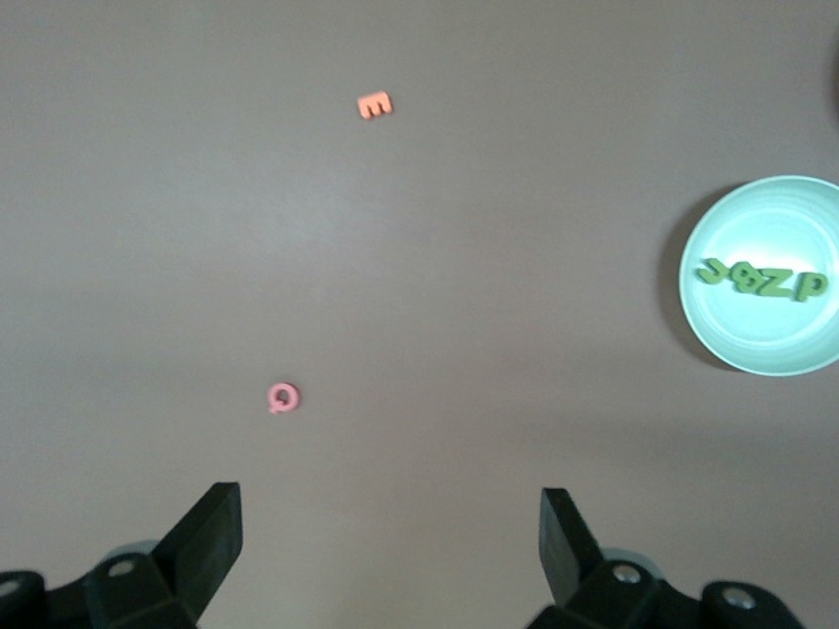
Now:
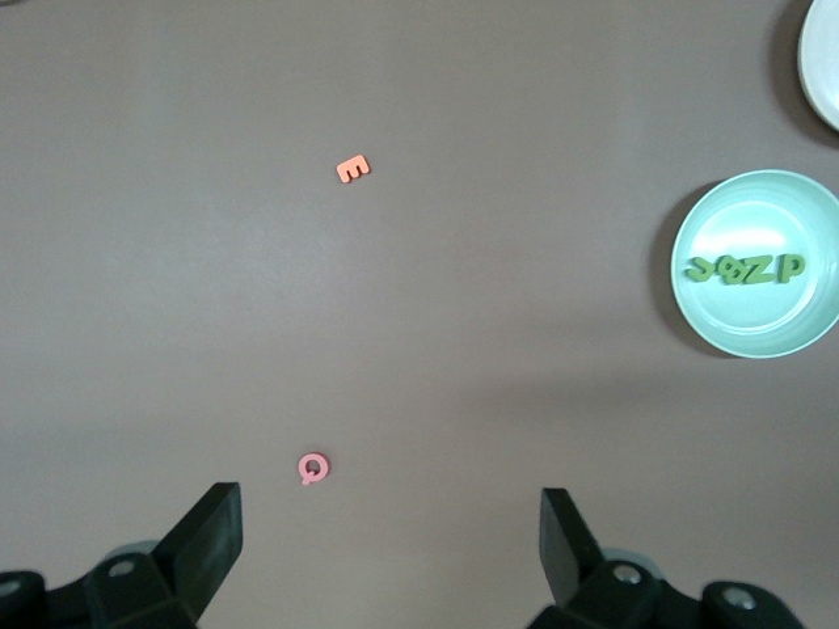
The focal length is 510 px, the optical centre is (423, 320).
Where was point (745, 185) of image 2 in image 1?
[778, 190]
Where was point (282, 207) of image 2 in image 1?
[298, 133]
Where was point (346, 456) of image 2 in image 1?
[317, 394]
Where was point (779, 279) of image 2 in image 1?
[796, 297]
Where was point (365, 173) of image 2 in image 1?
[386, 112]
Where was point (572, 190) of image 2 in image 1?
[594, 165]
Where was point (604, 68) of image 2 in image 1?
[653, 44]
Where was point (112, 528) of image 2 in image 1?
[81, 419]
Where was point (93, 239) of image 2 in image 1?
[111, 133]
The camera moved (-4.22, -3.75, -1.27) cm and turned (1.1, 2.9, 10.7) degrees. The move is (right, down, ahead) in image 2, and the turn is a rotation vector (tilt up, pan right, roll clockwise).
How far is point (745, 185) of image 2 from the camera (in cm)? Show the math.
In image 1: (778, 190)
Lens distortion: small
Without the rotation = (778, 190) rotated by (-1.1, -2.9, -10.7) degrees = (711, 145)
Disparity in y = 145 - 185 = -40 px
Pixels from centre = 145 - 320 = -175 px
Depth = (focal length × move down - pixels from centre × move ahead) / disparity = (510 × (-3.75) - (-175) × (-1.27)) / (-40) = (-1912.5 - 222.25) / (-40) = -2134.75 / (-40) = 53.4 cm
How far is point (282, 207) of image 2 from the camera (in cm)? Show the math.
In image 1: (298, 133)
Lens distortion: small
Without the rotation = (298, 133) rotated by (-1.1, -2.9, -10.7) degrees = (239, 170)
Disparity in x = 239 - 282 = -43 px
Pixels from centre = 239 - 423 = -184 px
Depth = (focal length × move right - pixels from centre × move ahead) / disparity = (510 × (-4.22) - (-184) × (-1.27)) / (-43) = (-2152.2 - 233.68) / (-43) = -2385.88 / (-43) = 55.5 cm
